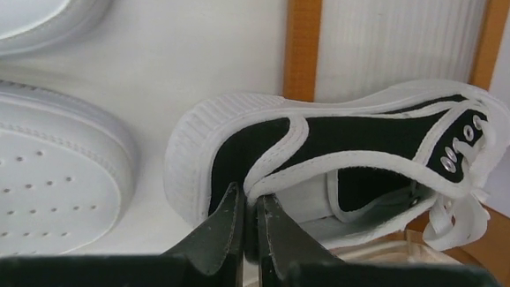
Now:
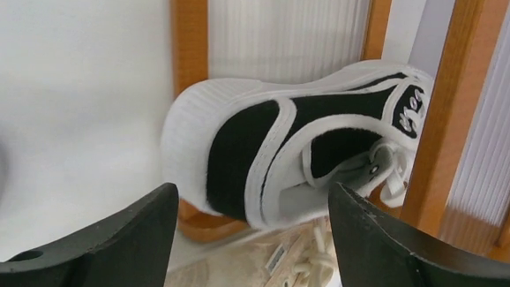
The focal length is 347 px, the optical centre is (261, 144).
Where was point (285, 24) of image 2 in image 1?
[389, 50]
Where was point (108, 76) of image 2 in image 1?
[227, 92]
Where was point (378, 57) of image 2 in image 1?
[487, 86]
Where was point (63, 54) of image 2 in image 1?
[195, 72]
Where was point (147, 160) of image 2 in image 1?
hidden
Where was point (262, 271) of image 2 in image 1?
out of view
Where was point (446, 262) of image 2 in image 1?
on the gripper
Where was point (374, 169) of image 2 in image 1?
moved
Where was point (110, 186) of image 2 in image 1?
hidden
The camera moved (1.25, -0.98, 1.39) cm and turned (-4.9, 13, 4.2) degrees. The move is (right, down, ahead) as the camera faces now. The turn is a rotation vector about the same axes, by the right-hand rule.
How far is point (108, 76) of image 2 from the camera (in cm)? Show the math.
Match in image 1: (227, 92)
Lens distortion: small
Corrected for the turn = (227, 92) rotated by (4.9, -13, -4.2) degrees = (138, 63)
Disparity in x = 138 - 108 = 30 px
Pixels from centre = 138 - 261 = -123 px
Depth = (focal length * move right - pixels from centre * move ahead) / disparity = (347 * 1.25 - (-123) * 1.39) / 30 = (433.75 - (-170.97)) / 30 = 604.72 / 30 = 20.2 cm
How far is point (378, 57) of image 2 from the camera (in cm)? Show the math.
Match in image 1: (487, 86)
Lens distortion: small
Corrected for the turn = (487, 86) rotated by (4.9, -13, -4.2) degrees = (386, 51)
Disparity in x = 386 - 378 = 8 px, too small to triangulate
Estimated depth ≈ 29.8 cm
